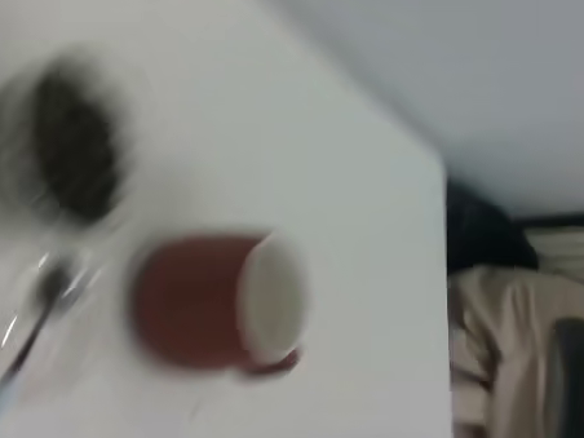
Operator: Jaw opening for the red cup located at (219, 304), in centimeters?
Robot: I'd estimate 10.9 centimeters.
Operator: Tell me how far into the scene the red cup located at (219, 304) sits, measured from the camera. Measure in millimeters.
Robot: Roughly 469 millimeters.
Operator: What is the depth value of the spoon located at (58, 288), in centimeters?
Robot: The spoon located at (58, 288) sits about 44.0 centimeters away.
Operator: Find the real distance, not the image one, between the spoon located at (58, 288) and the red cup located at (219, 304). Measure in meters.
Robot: roughly 0.087 meters
